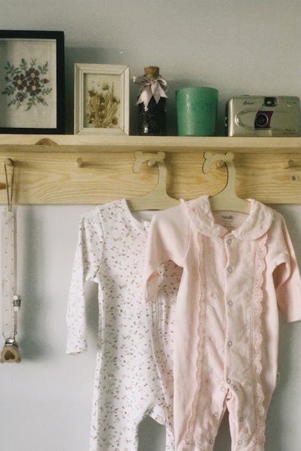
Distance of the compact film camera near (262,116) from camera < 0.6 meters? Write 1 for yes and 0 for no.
0

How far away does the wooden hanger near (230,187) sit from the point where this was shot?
1.22 meters.

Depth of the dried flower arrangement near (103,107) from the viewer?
1.18 meters.

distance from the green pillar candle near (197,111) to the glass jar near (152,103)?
0.07 meters.

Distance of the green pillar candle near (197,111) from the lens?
1.18 meters.

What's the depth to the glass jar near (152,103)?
1.19 meters.

